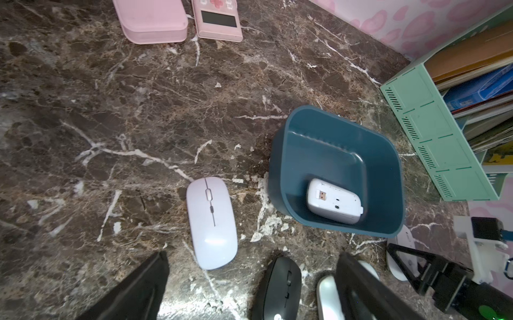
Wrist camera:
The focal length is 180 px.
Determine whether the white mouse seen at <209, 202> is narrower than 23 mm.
no
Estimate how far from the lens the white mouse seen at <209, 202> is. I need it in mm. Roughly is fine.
233
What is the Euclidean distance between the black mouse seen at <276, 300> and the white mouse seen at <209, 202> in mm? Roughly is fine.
151
